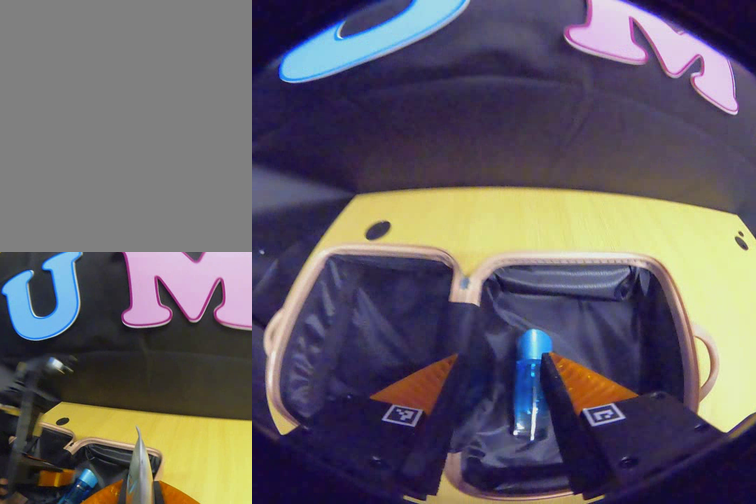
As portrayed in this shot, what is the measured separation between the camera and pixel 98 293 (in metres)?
0.392

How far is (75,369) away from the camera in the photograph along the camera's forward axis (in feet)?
1.876

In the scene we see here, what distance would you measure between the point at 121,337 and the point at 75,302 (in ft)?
0.549

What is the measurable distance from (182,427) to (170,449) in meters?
0.106

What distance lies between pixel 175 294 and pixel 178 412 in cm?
39.9

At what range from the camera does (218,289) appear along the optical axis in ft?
0.972

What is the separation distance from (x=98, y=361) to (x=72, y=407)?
0.316 metres

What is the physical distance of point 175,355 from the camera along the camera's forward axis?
1.405 feet

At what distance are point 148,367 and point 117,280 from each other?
0.905 feet

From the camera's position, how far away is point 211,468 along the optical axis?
31.7 centimetres

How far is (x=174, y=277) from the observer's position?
0.319m

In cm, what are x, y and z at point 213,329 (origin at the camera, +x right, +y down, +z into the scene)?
(19.6, -13.5, 35.5)

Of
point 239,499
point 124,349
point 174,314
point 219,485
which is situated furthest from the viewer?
point 124,349

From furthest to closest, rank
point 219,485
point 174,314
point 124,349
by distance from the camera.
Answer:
point 124,349 → point 174,314 → point 219,485

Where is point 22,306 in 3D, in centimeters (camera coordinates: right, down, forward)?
(-32.7, -27.5, 43.7)

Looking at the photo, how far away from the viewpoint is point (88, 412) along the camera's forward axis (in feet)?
2.157

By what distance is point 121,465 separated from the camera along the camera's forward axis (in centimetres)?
34.6

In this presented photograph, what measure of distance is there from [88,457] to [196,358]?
0.396 m

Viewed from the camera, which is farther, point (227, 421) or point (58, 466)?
point (227, 421)

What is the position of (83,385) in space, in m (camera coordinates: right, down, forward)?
(-0.150, 0.029, 0.608)

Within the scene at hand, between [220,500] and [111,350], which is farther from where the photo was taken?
[111,350]

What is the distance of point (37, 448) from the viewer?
0.392 meters
